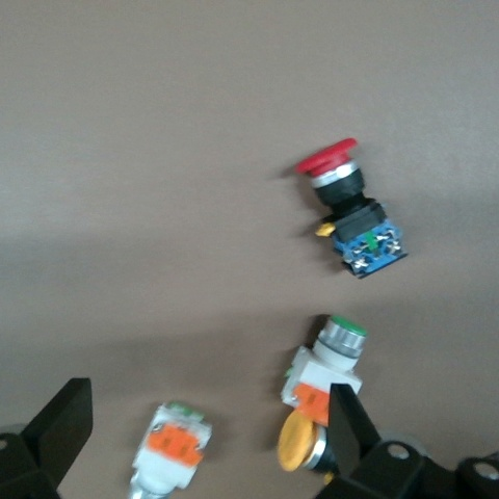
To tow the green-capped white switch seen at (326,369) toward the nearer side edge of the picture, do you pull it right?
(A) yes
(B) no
A
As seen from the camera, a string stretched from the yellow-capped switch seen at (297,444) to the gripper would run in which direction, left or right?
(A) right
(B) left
B
